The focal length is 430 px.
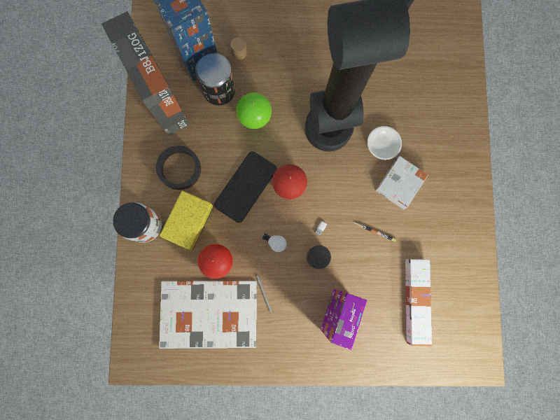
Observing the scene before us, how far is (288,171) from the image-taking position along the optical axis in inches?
35.13

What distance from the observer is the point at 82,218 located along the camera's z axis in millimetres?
1639

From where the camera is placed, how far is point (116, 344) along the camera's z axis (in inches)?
35.53

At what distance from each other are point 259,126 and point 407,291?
1.580 ft

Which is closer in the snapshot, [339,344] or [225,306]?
[339,344]

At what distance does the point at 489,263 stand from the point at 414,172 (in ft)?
0.856

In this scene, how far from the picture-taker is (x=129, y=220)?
842mm

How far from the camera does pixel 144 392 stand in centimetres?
155.5

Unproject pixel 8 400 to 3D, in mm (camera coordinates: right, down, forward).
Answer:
(-982, 688, 1542)

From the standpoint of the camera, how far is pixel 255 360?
2.964 ft

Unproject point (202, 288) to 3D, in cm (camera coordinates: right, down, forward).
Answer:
(-16.6, 16.7, 91.3)

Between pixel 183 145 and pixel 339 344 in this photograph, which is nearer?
pixel 339 344

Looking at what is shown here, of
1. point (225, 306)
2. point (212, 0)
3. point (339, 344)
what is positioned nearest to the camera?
point (339, 344)

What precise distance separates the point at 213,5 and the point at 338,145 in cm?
45.7

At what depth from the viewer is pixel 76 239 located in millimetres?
1627

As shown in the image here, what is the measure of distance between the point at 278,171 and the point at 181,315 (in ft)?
1.208

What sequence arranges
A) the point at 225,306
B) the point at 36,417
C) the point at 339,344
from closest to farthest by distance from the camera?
1. the point at 339,344
2. the point at 225,306
3. the point at 36,417

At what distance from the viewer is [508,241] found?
5.442 ft

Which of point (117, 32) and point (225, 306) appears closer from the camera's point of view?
point (117, 32)

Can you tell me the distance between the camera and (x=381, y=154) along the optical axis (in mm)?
967

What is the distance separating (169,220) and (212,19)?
19.39 inches

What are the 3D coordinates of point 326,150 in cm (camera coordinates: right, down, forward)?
(10.5, -13.4, 96.2)

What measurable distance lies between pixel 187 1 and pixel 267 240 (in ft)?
1.611
